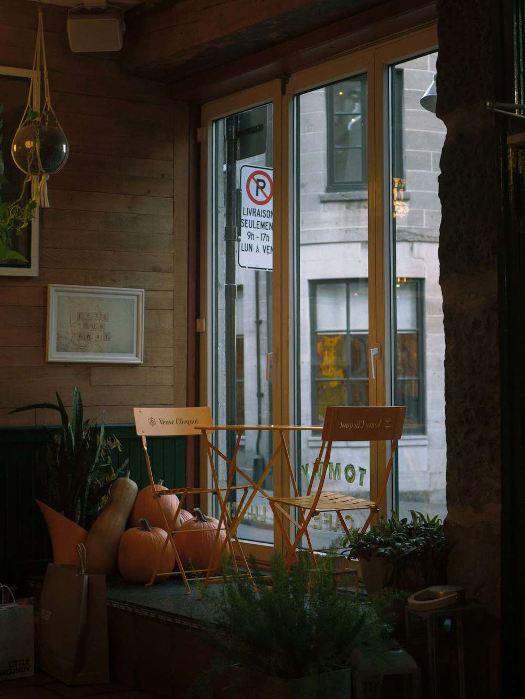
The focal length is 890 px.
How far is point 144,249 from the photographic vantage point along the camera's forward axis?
5465mm

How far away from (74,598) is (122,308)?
1.97 m

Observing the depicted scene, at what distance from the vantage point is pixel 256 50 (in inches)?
197

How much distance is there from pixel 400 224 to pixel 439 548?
1.74 metres

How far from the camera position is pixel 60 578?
13.1 ft

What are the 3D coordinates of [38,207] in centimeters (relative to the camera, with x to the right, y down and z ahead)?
(-130, -82, 514)

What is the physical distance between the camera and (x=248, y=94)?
17.4ft

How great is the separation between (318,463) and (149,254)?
7.46 feet

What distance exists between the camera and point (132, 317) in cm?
536

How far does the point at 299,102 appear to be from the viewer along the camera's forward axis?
5.02 m

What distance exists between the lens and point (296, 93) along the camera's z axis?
502 centimetres

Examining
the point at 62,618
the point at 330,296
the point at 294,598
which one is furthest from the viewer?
the point at 330,296

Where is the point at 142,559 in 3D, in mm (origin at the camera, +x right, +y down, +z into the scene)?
(-608, 1062, 4473)

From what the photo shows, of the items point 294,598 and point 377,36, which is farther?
point 377,36

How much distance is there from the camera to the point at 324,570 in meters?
2.97

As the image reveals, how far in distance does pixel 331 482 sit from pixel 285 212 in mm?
1534

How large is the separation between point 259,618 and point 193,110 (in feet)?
12.4

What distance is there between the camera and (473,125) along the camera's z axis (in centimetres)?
336

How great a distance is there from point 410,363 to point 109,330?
1.90 m

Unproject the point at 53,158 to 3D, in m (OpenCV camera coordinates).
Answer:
(-0.93, -0.85, 3.93)

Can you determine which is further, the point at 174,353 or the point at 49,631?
the point at 174,353

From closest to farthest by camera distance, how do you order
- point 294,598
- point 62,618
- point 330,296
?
point 294,598
point 62,618
point 330,296

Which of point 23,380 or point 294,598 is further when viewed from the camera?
point 23,380
